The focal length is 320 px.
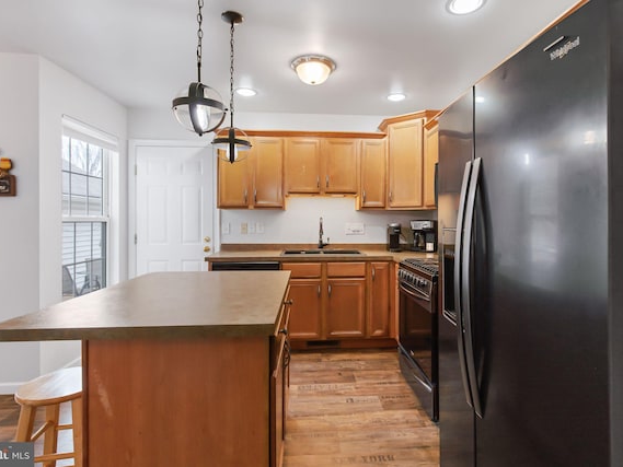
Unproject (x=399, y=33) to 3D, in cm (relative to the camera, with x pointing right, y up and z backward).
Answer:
(56, 127, -205)

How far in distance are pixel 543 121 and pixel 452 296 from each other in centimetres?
88

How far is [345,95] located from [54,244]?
9.09 feet

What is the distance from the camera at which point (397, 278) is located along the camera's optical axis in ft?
9.10

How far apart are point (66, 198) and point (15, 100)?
816mm

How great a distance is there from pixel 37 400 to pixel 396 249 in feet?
10.1

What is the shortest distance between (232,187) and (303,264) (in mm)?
1098

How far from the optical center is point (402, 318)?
102 inches

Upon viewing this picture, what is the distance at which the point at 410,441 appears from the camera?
1831 millimetres

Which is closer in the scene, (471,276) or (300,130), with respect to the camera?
(471,276)

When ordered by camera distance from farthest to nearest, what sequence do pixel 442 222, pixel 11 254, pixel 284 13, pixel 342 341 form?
1. pixel 342 341
2. pixel 11 254
3. pixel 284 13
4. pixel 442 222

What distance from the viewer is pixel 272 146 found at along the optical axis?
3.35 metres

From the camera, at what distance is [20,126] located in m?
2.31

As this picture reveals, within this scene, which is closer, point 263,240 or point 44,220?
point 44,220

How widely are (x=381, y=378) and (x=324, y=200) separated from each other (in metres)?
1.94

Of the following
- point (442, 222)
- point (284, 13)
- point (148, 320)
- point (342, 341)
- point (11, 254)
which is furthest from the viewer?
point (342, 341)

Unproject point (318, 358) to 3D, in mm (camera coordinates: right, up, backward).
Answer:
(60, -1156, -2981)

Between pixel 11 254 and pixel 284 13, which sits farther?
pixel 11 254

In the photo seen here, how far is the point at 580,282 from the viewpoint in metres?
0.75

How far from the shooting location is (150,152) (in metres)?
3.50

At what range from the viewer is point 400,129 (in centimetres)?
324

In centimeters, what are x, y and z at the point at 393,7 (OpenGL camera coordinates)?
(46, 126, -179)

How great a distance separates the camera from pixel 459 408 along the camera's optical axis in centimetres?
135
